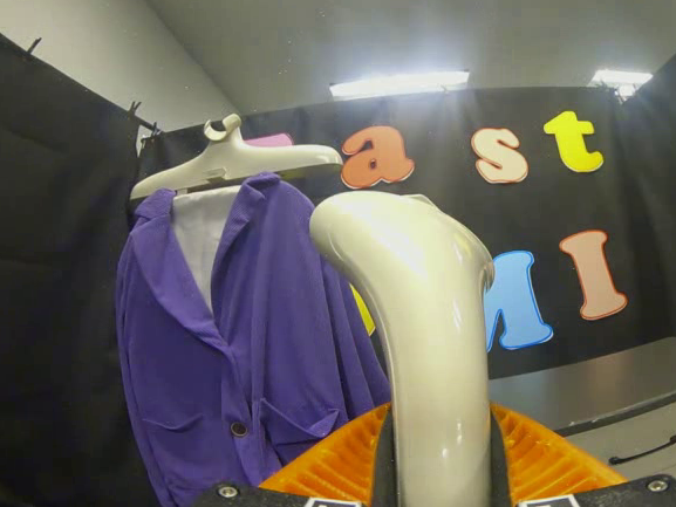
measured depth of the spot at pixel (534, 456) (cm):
8.2
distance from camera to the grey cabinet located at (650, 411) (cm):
32.6
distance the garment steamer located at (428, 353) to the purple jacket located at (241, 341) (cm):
39.9
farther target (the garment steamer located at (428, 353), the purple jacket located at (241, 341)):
purple jacket
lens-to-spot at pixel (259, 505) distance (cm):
6.7
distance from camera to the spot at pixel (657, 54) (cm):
207.6
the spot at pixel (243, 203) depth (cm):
52.1
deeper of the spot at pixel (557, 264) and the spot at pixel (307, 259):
spot at pixel (557, 264)
